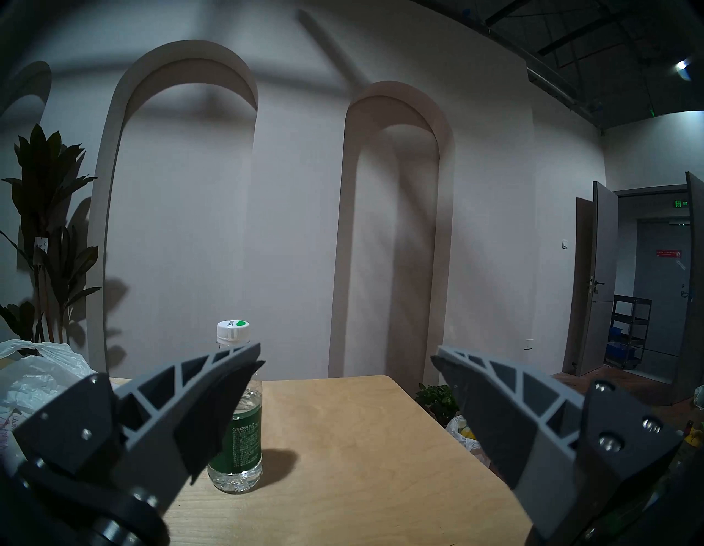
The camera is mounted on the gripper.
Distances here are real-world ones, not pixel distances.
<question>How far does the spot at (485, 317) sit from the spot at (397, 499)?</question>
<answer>Around 190.3 centimetres.</answer>
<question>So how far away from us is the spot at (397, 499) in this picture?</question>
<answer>Roughly 26.5 centimetres.</answer>
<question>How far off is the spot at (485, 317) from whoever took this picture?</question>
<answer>The depth is 190.8 centimetres.</answer>
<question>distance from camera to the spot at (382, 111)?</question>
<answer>Approximately 179.5 centimetres.</answer>
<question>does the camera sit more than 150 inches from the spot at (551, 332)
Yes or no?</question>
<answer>No</answer>
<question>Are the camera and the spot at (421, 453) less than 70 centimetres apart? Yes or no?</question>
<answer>Yes</answer>
